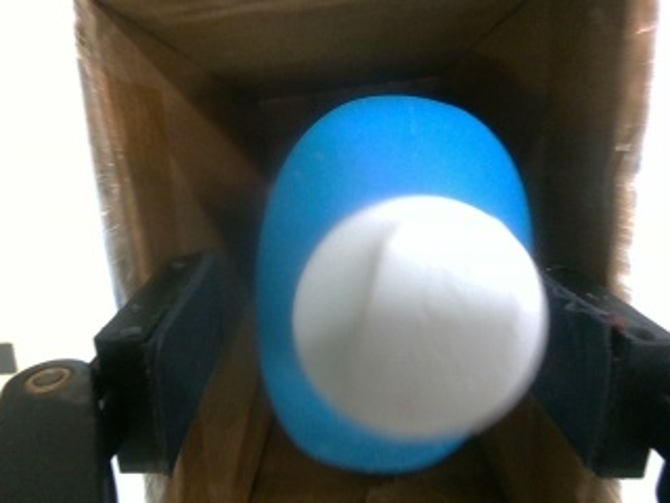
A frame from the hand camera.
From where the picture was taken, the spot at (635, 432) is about 2.7 inches away.
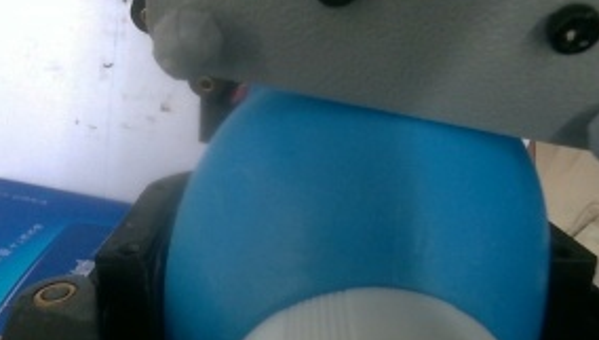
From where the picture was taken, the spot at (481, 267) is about 2.8 inches away.
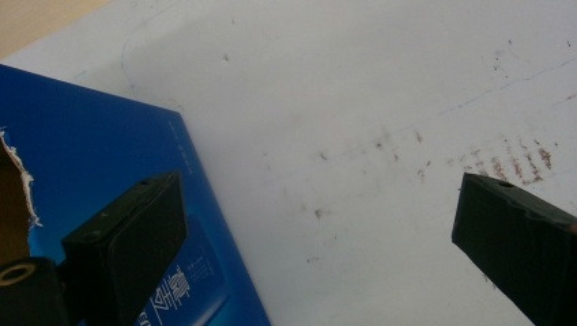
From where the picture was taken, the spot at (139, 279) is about 2.7 inches away.
